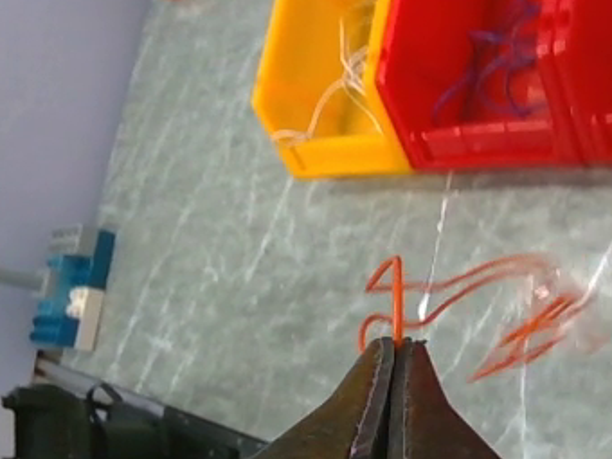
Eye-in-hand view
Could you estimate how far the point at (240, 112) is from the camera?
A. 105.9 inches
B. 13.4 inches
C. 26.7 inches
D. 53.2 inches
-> C.
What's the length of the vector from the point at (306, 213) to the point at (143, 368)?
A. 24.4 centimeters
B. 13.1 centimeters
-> A.
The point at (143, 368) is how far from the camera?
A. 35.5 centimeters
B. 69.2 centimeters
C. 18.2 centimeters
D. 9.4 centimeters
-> B.
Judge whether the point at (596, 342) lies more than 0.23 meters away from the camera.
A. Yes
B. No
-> A.
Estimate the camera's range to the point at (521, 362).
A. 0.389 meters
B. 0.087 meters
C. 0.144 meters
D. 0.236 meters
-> A.
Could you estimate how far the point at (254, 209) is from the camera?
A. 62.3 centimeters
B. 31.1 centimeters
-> A.
